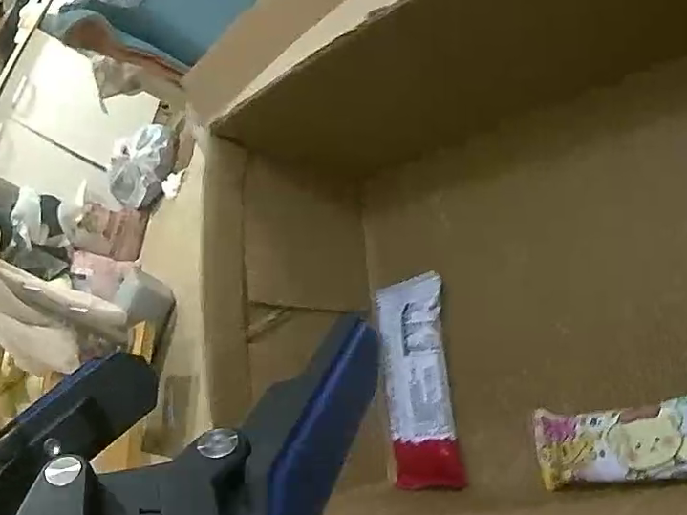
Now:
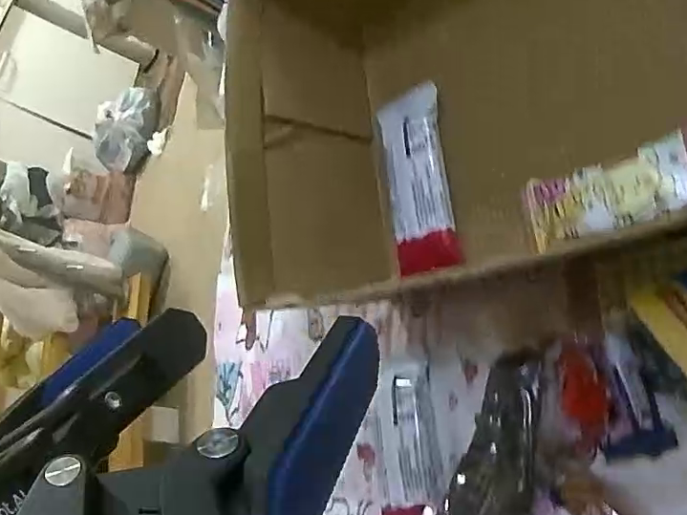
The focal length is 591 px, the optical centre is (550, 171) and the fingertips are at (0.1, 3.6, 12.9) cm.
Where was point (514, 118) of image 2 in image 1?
[525, 333]
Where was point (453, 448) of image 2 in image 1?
out of view
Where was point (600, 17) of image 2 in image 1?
[630, 230]
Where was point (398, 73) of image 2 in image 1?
[400, 252]
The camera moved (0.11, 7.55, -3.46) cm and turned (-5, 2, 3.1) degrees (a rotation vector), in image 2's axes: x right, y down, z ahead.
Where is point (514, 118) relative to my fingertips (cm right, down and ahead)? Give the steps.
In image 1: (525, 333)
Lens distortion: small
Without the rotation = (525, 333) rotated by (5, -2, -3.1) degrees = (512, 281)
Disparity in y = 281 - 118 = 163 px
Pixels from centre = 281 - 171 = 110 px
Depth = (focal length * move down - pixels from centre * move ahead) / disparity = (591 * 7.55 - 110 * (-3.46)) / 163 = (4462.05 - (-380.6)) / 163 = 4842.65 / 163 = 29.7 cm
Right of the camera = (x - centre x) * depth / focal length = (514 - 550) * 29.7 / 591 = -1.8 cm
Down from the camera = (y - centre y) * depth / focal length = (118 - 171) * 29.7 / 591 = -2.7 cm
Offset = (right, down, depth) - fingertips = (-1.8, -2.7, 29.7) - (0.1, 3.6, 12.9) = (-1.9, -6.3, 16.8) cm
Between the fingers? no
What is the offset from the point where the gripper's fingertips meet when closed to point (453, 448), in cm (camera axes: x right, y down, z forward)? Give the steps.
In image 1: out of view, so can't triangulate
Estimated depth ≈ 26.1 cm
Right of the camera ≈ -4.7 cm
Down from the camera ≈ 13.4 cm
Offset = (right, down, depth) - fingertips = (-4.7, 13.4, 26.1) - (0.1, 3.6, 12.9) = (-4.8, 9.8, 13.2) cm
Between the fingers? no
